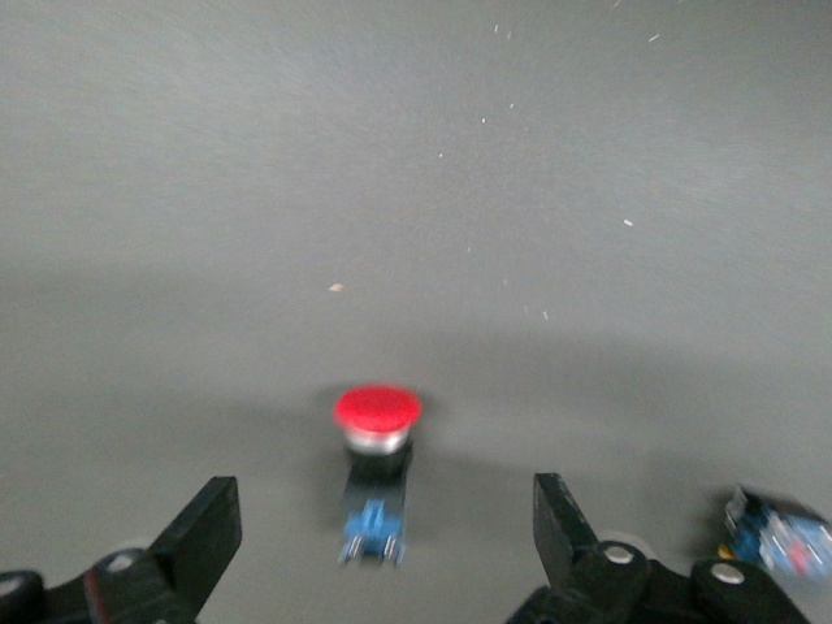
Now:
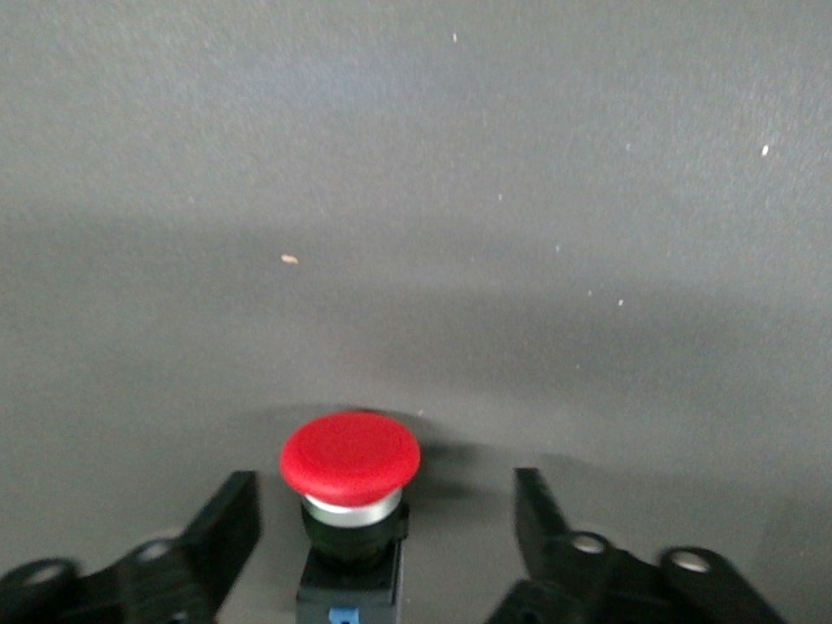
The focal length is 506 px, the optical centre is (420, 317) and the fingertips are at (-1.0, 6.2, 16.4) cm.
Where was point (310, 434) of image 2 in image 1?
[352, 395]
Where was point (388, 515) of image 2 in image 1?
[400, 445]
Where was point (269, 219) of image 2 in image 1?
[324, 262]
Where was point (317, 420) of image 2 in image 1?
[356, 387]
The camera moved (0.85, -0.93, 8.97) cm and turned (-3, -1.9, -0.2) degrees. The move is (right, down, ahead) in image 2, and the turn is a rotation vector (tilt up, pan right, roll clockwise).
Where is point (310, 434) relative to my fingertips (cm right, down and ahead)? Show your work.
In image 1: (352, 395)
Lens distortion: small
Corrected for the turn = (352, 395) rotated by (3, 1.9, 0.2) degrees = (369, 368)
Disparity in y = 368 - 434 = -66 px
Pixels from centre = 368 - 317 = 51 px
Depth = (focal length * move down - pixels from centre * move ahead) / disparity = (506 * (-0.93) - 51 * 8.97) / (-66) = (-470.58 - 457.47) / (-66) = -928.05 / (-66) = 14.1 cm
Right of the camera = (x - centre x) * depth / focal length = (310 - 420) * 14.1 / 506 = -3.1 cm
Down from the camera = (y - centre y) * depth / focal length = (434 - 317) * 14.1 / 506 = 3.3 cm
Offset = (right, down, depth) - fingertips = (-3.1, 3.3, 14.1) - (-1.0, 6.2, 16.4) = (-2.1, -2.9, -2.3) cm
Is that point where the fingertips would close? no
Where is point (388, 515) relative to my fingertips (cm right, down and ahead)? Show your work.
In image 1: (400, 445)
Lens distortion: small
Corrected for the turn = (400, 445) rotated by (3, 1.9, 0.2) degrees = (417, 417)
Disparity in y = 417 - 515 = -98 px
Pixels from centre = 417 - 317 = 100 px
Depth = (focal length * move down - pixels from centre * move ahead) / disparity = (506 * (-0.93) - 100 * 8.97) / (-98) = (-470.58 - 897) / (-98) = -1367.58 / (-98) = 14.0 cm
Right of the camera = (x - centre x) * depth / focal length = (388 - 420) * 14.0 / 506 = -0.9 cm
Down from the camera = (y - centre y) * depth / focal length = (515 - 317) * 14.0 / 506 = 5.5 cm
Offset = (right, down, depth) - fingertips = (-0.9, 5.5, 14.0) - (-1.0, 6.2, 16.4) = (0.1, -0.7, -2.4) cm
Is that point where the fingertips would close? yes
